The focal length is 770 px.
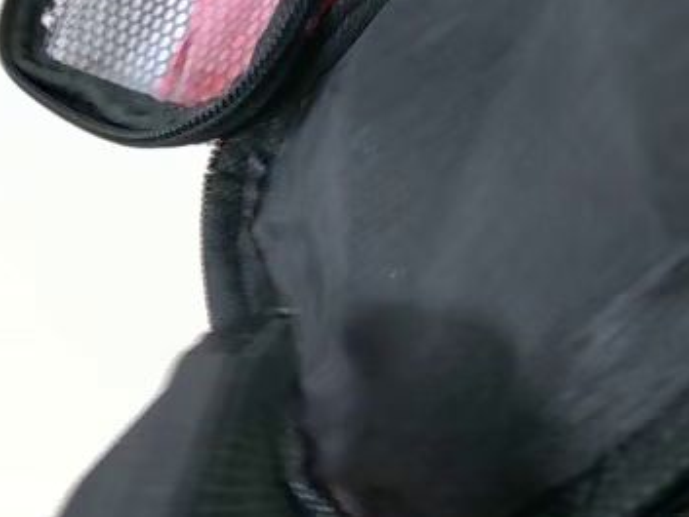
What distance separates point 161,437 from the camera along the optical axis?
2.89 inches

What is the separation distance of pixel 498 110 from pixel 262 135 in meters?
0.047

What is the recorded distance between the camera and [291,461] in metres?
0.098

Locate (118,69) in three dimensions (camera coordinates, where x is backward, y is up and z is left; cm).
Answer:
(-15.5, 3.7, 4.4)

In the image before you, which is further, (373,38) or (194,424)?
(373,38)

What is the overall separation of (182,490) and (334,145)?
73 millimetres

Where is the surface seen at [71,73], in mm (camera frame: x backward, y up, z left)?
(-158, 37, 55)

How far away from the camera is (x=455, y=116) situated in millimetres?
115

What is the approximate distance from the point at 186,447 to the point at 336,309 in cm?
4.5

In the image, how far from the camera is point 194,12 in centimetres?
15.1

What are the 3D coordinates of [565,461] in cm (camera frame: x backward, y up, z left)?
(-7.8, -2.1, -2.3)

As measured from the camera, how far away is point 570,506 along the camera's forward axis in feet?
0.242

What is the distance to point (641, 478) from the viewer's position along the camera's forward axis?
70 millimetres

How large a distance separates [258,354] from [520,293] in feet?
0.109

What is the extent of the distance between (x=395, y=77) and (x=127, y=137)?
54mm

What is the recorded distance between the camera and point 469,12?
4.69 inches

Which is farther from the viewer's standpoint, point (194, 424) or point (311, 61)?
point (311, 61)

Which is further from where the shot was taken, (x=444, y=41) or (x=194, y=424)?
(x=444, y=41)

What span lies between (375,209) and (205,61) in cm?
5.2

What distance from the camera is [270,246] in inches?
5.02

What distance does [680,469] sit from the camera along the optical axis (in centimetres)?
6.8
